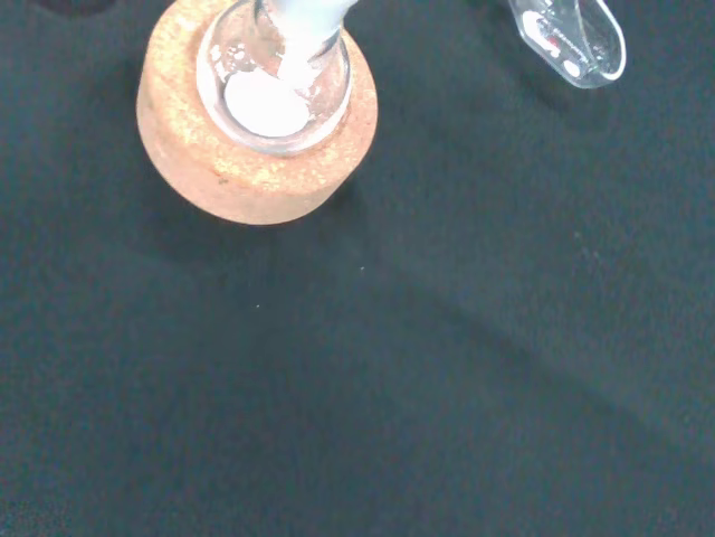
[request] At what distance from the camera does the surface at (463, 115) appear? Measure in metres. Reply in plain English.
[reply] It's 0.295 metres away.
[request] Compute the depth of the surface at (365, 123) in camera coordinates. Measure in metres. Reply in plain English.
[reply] Roughly 0.237 metres.
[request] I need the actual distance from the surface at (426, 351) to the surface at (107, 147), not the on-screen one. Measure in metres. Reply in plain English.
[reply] 0.132 metres or so.
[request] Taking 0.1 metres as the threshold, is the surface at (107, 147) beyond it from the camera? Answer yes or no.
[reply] Yes.
